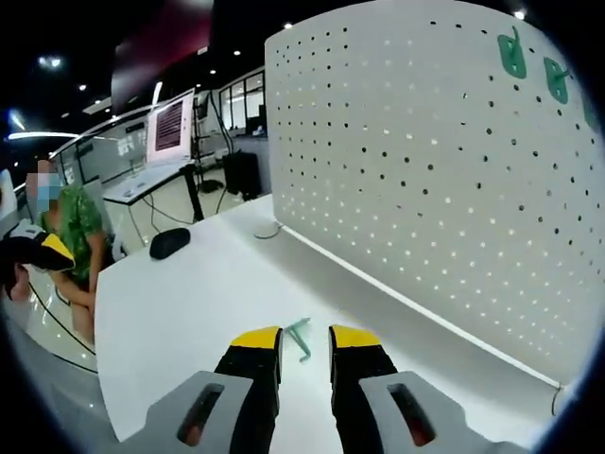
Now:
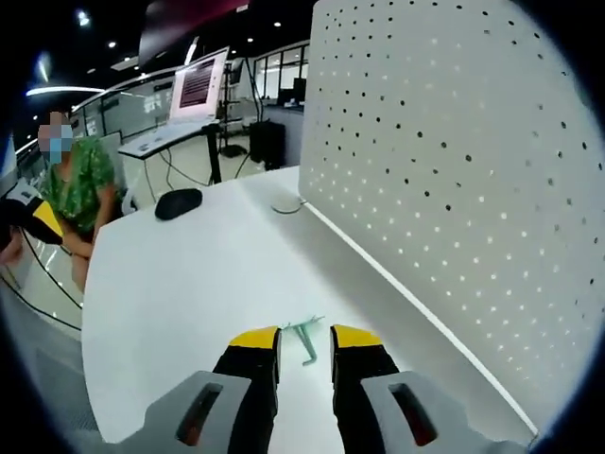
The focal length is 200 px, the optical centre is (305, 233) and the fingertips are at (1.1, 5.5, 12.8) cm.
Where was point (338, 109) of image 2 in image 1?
[298, 139]
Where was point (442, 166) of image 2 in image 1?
[409, 179]
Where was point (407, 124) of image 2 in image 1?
[370, 146]
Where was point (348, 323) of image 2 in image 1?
[345, 324]
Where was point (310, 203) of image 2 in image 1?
[287, 226]
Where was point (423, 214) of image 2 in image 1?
[398, 224]
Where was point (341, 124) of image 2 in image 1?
[302, 152]
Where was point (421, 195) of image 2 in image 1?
[394, 208]
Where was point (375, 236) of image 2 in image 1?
[358, 250]
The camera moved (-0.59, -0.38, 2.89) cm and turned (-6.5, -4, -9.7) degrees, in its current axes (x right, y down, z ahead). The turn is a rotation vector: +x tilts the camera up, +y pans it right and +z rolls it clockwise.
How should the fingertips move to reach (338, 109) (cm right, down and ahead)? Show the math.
Same point in image 1: (298, 139)
Lens distortion: too large to triangulate
Depth by eye ≈ 21.6 cm
Right of the camera ≈ 4.2 cm
Down from the camera ≈ -15.8 cm
From the fingertips = (right, down, depth) - fingertips = (4.2, -15.8, 21.6) - (1.1, 5.5, 12.8) = (3.1, -21.3, 8.8) cm
Between the fingers? no
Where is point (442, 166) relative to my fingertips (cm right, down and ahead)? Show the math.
Same point in image 1: (409, 179)
Lens distortion: too large to triangulate
Depth by eye ≈ 14.1 cm
Right of the camera ≈ 12.3 cm
Down from the camera ≈ -6.0 cm
From the fingertips = (right, down, depth) - fingertips = (12.3, -6.0, 14.1) - (1.1, 5.5, 12.8) = (11.2, -11.5, 1.3) cm
Between the fingers? no
